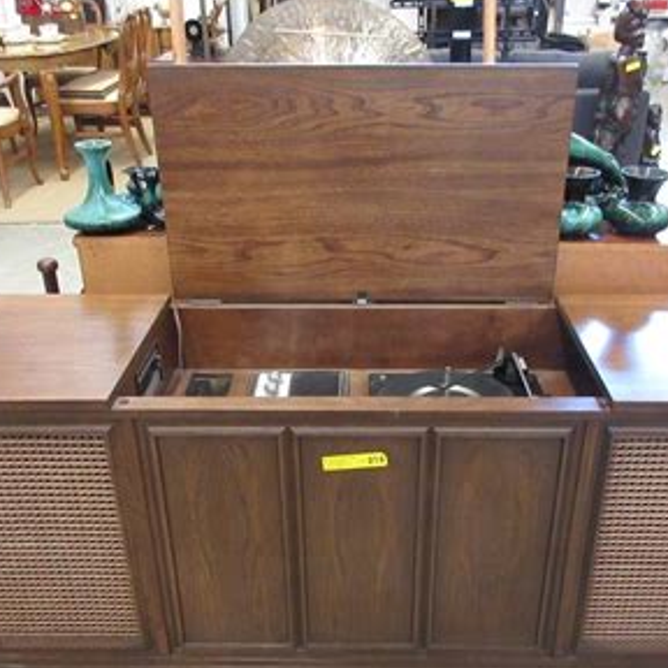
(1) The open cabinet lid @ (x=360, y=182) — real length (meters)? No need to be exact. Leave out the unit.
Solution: 0.67
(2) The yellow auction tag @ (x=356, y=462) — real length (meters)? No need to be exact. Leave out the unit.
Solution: 0.09
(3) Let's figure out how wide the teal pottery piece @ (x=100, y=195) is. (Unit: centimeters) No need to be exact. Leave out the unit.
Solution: 17
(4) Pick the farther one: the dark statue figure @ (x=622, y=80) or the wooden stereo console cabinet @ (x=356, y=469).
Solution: dark statue figure
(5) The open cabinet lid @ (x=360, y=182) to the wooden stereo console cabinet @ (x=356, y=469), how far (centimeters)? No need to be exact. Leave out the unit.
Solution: 52
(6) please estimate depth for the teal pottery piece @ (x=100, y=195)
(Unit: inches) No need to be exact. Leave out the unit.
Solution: 74
